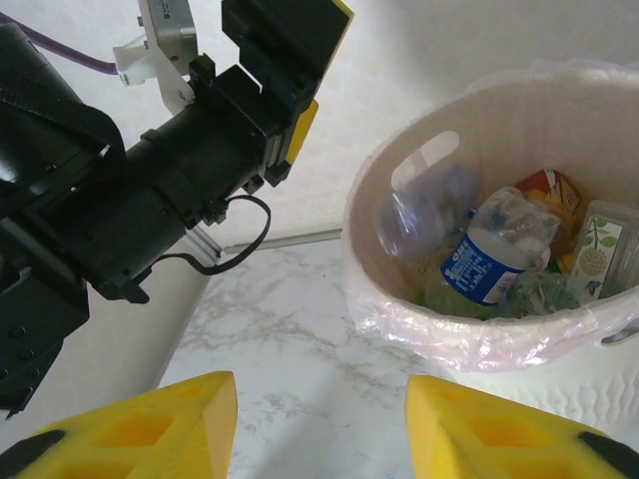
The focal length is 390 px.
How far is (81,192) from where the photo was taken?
0.635 feet

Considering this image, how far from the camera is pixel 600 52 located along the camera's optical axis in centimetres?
45.5

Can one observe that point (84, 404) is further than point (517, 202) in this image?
Yes

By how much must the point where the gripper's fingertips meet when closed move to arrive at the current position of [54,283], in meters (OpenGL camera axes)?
(-0.125, 0.017, -0.089)

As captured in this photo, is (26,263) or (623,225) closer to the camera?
(26,263)

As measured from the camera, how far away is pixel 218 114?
221 mm

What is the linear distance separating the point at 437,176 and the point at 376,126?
0.701 feet

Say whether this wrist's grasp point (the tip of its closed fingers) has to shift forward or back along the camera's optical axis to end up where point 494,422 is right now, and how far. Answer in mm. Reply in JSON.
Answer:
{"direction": "back", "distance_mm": 23}

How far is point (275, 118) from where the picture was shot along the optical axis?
0.211 meters

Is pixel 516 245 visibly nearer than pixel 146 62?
No

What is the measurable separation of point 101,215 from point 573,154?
417mm

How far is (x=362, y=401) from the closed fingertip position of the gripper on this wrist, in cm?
50.9

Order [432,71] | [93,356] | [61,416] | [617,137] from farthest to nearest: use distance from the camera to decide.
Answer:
[93,356] > [61,416] > [432,71] > [617,137]

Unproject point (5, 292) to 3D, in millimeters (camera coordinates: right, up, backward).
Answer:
(-136, -22, -168)

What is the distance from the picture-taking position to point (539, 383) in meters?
0.286

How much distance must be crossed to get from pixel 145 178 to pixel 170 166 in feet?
0.046

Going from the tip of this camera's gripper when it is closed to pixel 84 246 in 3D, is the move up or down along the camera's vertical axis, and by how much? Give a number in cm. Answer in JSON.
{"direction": "up", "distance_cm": 3.4}

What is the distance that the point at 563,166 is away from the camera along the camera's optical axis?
403mm

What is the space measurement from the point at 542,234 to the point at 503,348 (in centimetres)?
11.5

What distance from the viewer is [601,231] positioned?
11.82 inches

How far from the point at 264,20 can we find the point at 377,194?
0.754 feet

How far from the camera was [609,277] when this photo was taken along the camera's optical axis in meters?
0.295

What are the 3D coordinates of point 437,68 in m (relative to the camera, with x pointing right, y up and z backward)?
(0.157, 0.231, -0.517)

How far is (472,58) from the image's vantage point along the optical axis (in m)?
0.495

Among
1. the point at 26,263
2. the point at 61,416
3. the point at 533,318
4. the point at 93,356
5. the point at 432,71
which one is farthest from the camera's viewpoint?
the point at 93,356

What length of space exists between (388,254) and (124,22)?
49.9cm

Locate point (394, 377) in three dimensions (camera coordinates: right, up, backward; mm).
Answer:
(108, -193, -560)
